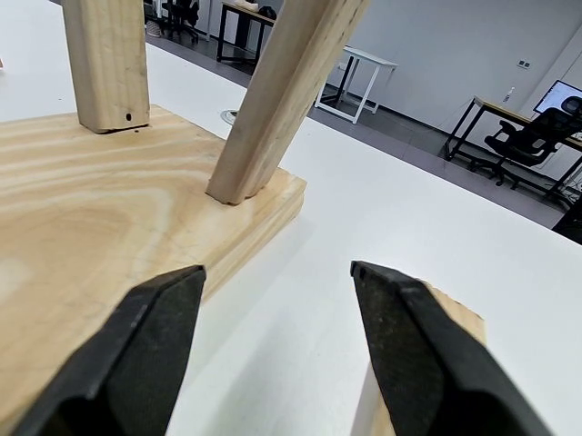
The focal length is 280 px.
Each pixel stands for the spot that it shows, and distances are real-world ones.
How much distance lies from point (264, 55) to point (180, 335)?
0.103 metres

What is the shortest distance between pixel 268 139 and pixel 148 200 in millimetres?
63

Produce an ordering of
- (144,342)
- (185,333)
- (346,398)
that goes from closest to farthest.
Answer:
(144,342), (185,333), (346,398)

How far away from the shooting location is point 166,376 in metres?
0.070

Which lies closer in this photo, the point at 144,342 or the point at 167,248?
the point at 144,342

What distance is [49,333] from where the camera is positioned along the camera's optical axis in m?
0.070

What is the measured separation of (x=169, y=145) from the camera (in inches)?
6.76

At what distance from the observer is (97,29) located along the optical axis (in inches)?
5.40

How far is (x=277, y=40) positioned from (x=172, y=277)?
90 millimetres

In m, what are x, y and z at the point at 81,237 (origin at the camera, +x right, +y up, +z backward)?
(-0.078, 0.001, -0.105)

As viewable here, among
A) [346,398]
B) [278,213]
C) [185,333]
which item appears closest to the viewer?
[185,333]

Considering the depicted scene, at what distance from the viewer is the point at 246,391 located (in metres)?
0.107

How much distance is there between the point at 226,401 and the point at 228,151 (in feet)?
0.339

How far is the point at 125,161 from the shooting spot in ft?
0.483

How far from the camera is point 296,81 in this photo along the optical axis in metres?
0.105

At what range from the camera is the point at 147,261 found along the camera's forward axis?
0.105 metres

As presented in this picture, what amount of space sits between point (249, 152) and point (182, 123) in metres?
0.109

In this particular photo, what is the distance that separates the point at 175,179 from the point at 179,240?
4.6cm

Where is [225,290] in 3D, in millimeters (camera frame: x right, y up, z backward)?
(-31, -25, -139)

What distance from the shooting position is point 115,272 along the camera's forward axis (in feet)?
0.316

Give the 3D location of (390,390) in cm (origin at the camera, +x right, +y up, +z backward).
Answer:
(2.6, -3.8, -7.1)

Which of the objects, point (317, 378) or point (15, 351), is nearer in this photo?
point (15, 351)

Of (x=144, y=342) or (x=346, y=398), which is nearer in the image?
(x=144, y=342)
